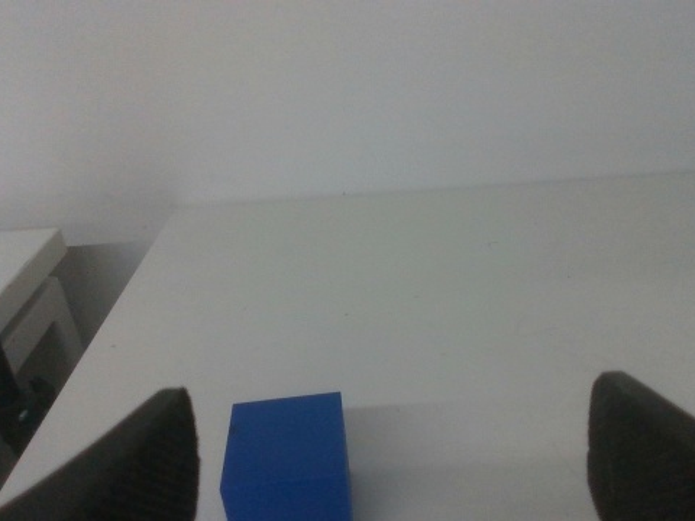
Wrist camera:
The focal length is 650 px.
Find the distance between the pale cabinet located at <18, 272> and the blue cube located at <287, 456>. Roughly is fine. Answer in a sentence.
As the crow flies, the pale cabinet located at <18, 272> to the blue cube located at <287, 456> is 394 mm.
Find the distance between point <18, 168> and point <510, 358>. Roughly is fine. Answer in a sentence.
As the crow flies, point <18, 168> to point <510, 358> is 517 mm.
Find the distance between point <451, 375> and point <170, 220>. Roughly is fine. Answer in a sentence.
As the crow flies, point <451, 375> to point <170, 220> is 370 mm.
Find the distance between point <477, 291> and point <15, 84>. Roughly is fine. Answer in a sentence.
As the crow flies, point <477, 291> to point <15, 84> is 462 mm.
Seen from the camera, which is farther off, the pale cabinet located at <18, 272> or the blue cube located at <287, 456>? Answer in a sentence.
Between the pale cabinet located at <18, 272> and the blue cube located at <287, 456>, the object deeper in the scene is the pale cabinet.
Which is nearer to us in this shot, point <15, 84> or point <451, 375>? Answer in a sentence.
Of point <15, 84> and point <451, 375>, nearest the camera position is point <451, 375>.
whats closer to the camera point <170, 220> or point <477, 291>
Answer in a sentence.
Of point <170, 220> and point <477, 291>, the lower depth value goes to point <477, 291>.
Find the distance between point <510, 358> and the camera. Roughly is fine. Answer in a sentence.
The camera is separated from point <510, 358> by 406 mm.
